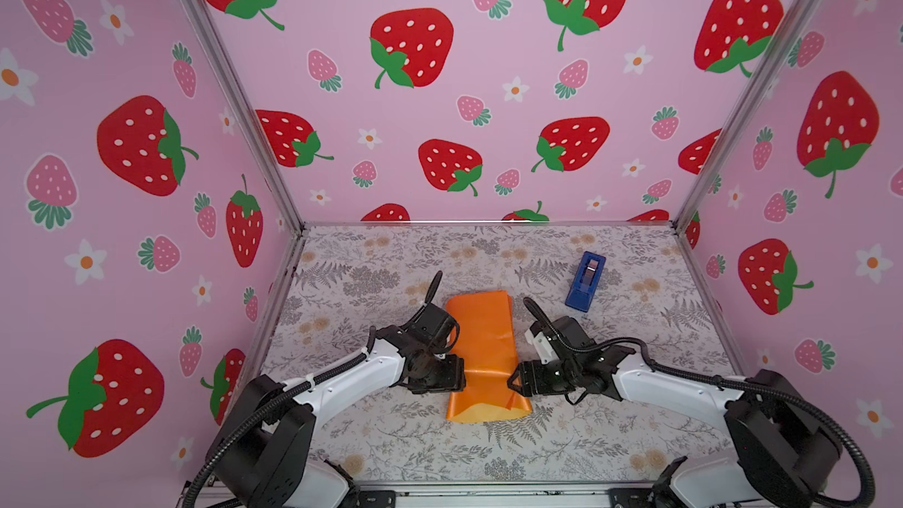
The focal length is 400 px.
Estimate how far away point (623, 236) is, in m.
1.218
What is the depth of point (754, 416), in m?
0.444
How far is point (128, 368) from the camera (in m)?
0.663
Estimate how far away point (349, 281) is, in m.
1.111
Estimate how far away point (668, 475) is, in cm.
66.3
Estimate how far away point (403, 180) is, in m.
1.161
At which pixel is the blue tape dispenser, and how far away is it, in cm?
(580, 295), 99.7 cm
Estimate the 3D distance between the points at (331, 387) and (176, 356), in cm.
47.6
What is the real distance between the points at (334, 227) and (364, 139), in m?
0.313
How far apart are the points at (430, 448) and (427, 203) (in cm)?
68.4
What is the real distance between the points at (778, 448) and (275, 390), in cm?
56.1
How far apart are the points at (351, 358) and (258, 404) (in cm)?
13.2
